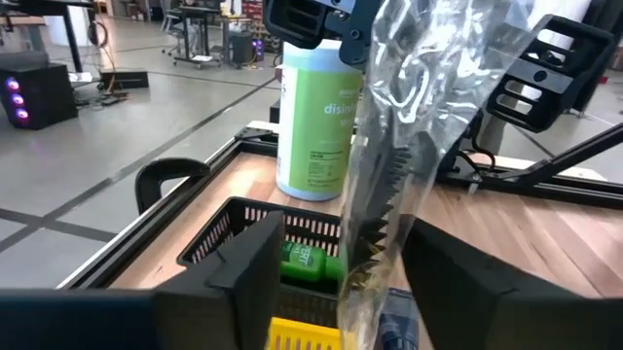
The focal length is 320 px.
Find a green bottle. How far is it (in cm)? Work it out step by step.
Location: (308, 265)
Endpoints: (308, 280), (314, 247)
Size in pixels = sqrt((314 - 308)^2 + (280 - 247)^2) = 34 px
Actual size ≈ 3.3 cm
Distance from the camera = focal length * actual size / size in pixels = 320 * 3.3 / 34 = 31.1 cm
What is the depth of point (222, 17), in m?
5.179
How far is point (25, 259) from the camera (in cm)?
139.9
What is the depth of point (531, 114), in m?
0.185
